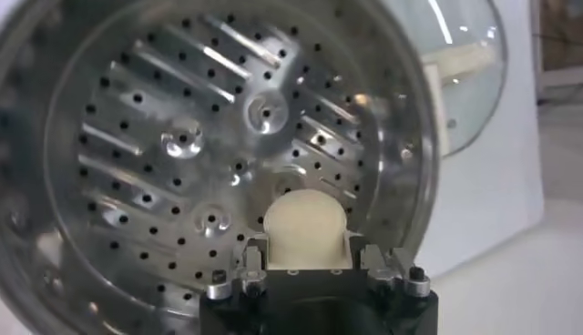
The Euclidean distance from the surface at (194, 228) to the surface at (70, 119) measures 12.2 cm.
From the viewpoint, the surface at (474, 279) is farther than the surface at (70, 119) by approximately 28.0 cm.
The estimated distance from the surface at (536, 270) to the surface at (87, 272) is 61.1 cm.
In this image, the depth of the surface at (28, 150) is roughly 20.1 cm.
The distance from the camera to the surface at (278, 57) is 25.7 cm.
